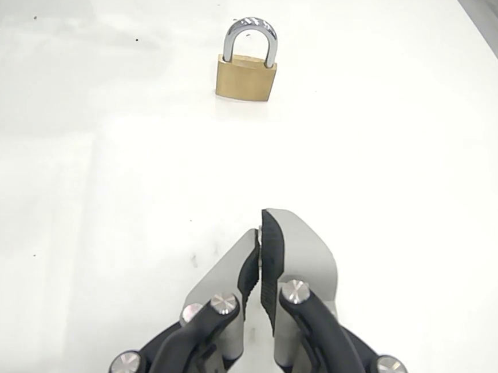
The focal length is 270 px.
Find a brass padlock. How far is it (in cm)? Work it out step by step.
Position in the image: (244, 78)
Opposite edges: (244, 99), (250, 17)
Span in the image = sqrt((250 - 244)^2 + (99 - 17)^2) = 82 px
Actual span ≈ 6.0 cm
Depth = focal length * actual span / span in the image = 270 * 6.0 / 82 = 19.8 cm
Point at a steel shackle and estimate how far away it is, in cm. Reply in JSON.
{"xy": [246, 23], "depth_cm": 17.5}
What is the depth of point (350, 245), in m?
0.196
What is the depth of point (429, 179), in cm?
23.2
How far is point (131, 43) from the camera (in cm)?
23.2
